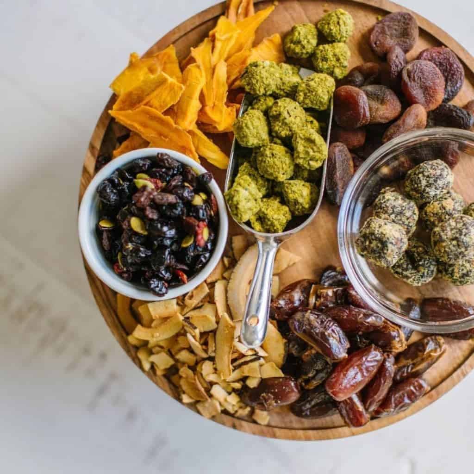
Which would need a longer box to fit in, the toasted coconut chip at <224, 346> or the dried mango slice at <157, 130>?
dried mango slice

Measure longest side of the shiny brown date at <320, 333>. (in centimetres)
4.2

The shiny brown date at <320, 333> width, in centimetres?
2.1

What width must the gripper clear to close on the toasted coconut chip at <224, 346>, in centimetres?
1.1

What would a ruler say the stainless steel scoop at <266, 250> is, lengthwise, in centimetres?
17.7

